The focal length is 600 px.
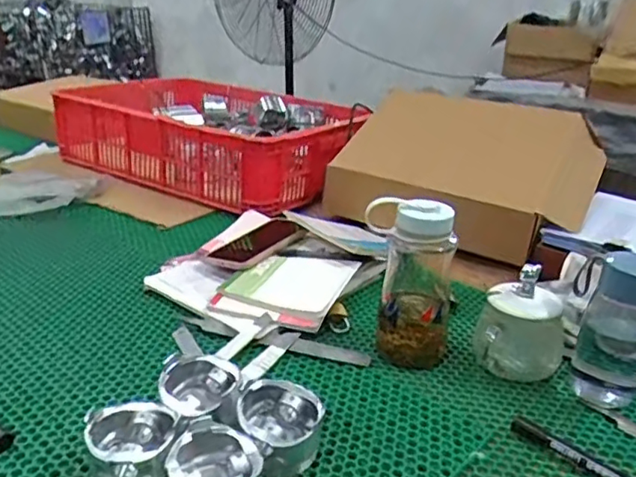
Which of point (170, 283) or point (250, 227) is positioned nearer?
point (170, 283)

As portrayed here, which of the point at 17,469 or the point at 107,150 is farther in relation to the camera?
the point at 107,150

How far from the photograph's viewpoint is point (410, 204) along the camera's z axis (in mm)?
608

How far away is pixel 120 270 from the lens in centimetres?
83.8

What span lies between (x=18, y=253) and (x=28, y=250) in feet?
0.056

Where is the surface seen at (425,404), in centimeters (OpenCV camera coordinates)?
(10.8, 16.7, 60.0)

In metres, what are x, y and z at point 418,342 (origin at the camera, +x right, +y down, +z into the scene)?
(0.110, 0.115, 0.657)

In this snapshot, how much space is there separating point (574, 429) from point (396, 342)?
0.634ft

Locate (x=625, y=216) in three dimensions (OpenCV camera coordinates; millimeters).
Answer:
(542, -39, 1056)

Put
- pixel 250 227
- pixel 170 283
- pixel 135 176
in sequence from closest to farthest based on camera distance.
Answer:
pixel 170 283 → pixel 250 227 → pixel 135 176

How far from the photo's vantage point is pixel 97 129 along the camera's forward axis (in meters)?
1.175

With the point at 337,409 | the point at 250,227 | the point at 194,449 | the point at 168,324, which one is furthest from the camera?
the point at 250,227

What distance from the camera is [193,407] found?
1.672 ft

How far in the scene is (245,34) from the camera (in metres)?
2.360

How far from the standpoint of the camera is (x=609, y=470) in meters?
0.517

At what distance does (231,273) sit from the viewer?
79.0 centimetres

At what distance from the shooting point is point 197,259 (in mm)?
837

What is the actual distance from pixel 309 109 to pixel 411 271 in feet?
2.177

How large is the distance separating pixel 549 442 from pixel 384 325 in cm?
20.3

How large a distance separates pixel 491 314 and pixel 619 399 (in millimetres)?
158

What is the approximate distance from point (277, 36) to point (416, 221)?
1.787m

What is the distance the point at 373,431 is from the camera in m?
0.559

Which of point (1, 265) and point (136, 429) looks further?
point (1, 265)
